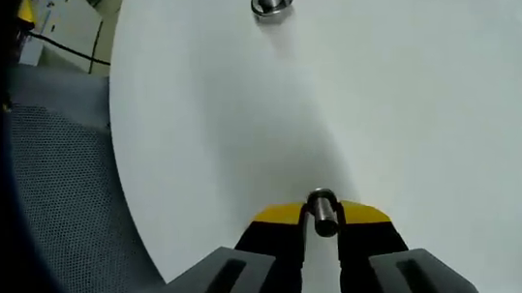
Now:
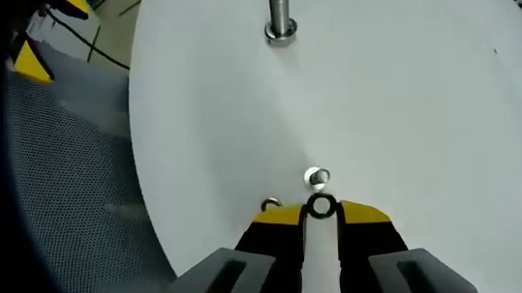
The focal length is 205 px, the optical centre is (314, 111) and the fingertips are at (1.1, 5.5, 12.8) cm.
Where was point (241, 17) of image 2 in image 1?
out of view
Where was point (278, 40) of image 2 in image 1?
[269, 14]
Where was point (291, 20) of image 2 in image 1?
out of view
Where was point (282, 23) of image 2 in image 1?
out of view
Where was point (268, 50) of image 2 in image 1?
[258, 29]
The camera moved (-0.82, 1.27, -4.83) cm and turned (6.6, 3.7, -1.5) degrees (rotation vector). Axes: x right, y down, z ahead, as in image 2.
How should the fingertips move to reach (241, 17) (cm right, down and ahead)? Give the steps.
Match in image 1: out of view, so can't triangulate
Depth by eye ≈ 24.0 cm
Right of the camera ≈ -9.7 cm
Down from the camera ≈ -12.6 cm
From the fingertips = (right, down, depth) - fingertips = (-9.7, -12.6, 24.0) - (1.1, 5.5, 12.8) = (-10.8, -18.1, 11.2) cm
If I closed now, would that point be between the fingertips? no
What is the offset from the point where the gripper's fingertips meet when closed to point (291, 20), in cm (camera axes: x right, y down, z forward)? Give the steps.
Match in image 1: out of view, so can't triangulate
Depth by eye ≈ 22.0 cm
Right of the camera ≈ -2.6 cm
Down from the camera ≈ -10.6 cm
From the fingertips = (right, down, depth) - fingertips = (-2.6, -10.6, 22.0) - (1.1, 5.5, 12.8) = (-3.7, -16.1, 9.2) cm
If I closed now, would that point be between the fingertips? no
